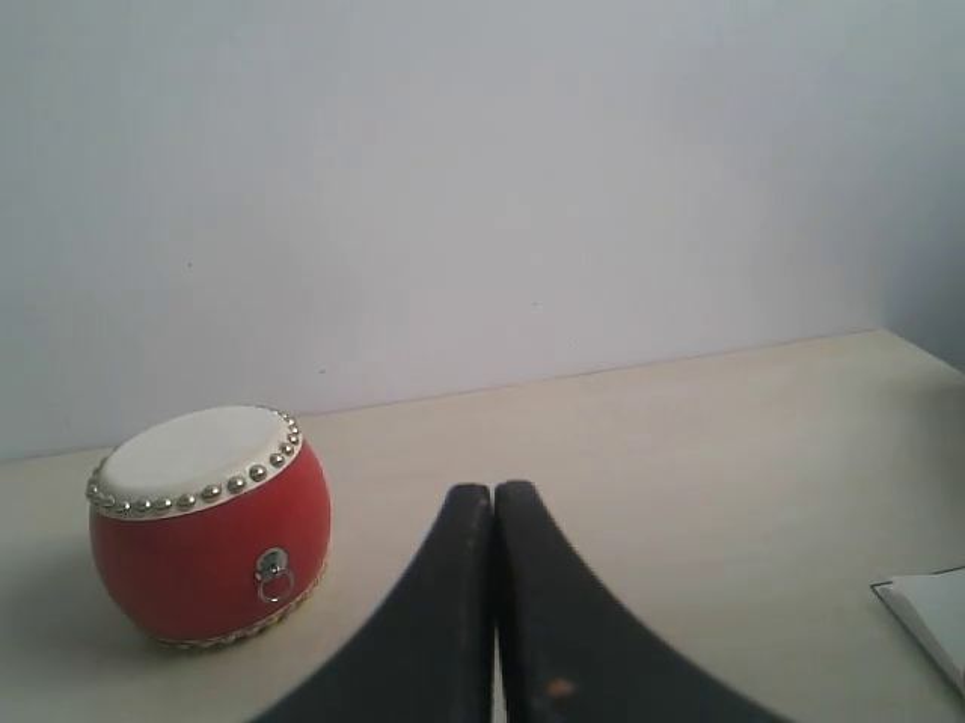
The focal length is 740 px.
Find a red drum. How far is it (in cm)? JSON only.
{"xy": [213, 508], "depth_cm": 40.0}
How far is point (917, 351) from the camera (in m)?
0.684
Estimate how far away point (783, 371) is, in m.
0.680
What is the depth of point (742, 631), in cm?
39.4
